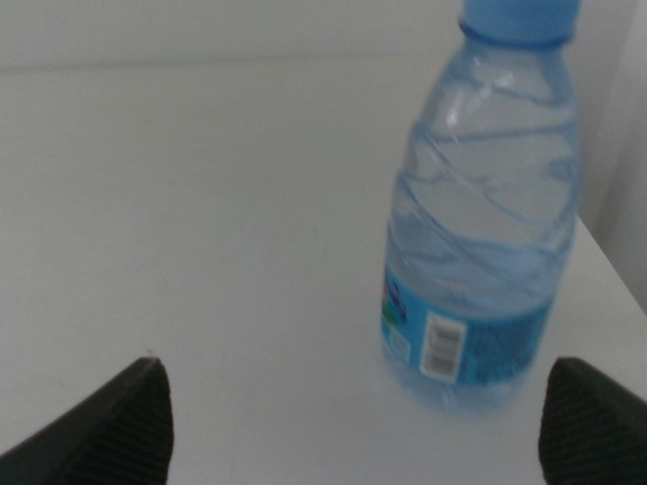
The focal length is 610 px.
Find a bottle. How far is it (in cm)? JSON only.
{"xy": [488, 183], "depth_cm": 18.1}
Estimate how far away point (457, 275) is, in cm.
19.9
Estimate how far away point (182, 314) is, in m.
0.291
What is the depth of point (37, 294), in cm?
29.8
